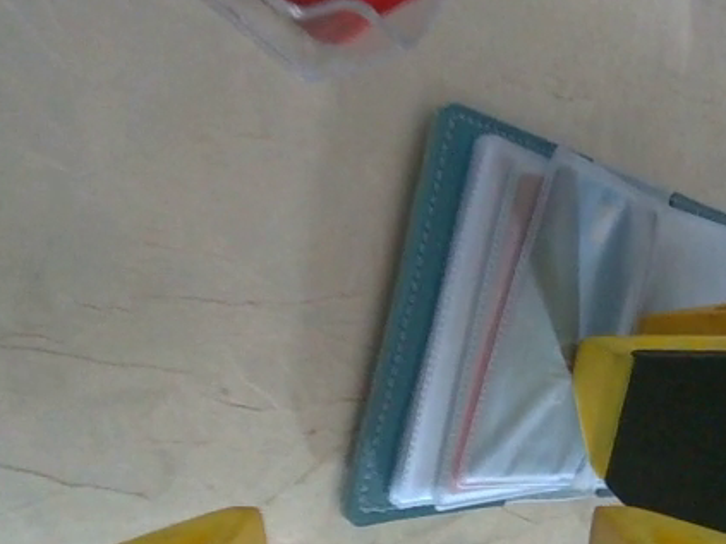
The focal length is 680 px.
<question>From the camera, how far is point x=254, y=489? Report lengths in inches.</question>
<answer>6.1</answer>
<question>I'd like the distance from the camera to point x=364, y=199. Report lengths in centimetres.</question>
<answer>15.5</answer>
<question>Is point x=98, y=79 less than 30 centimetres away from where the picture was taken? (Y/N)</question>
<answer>Y</answer>
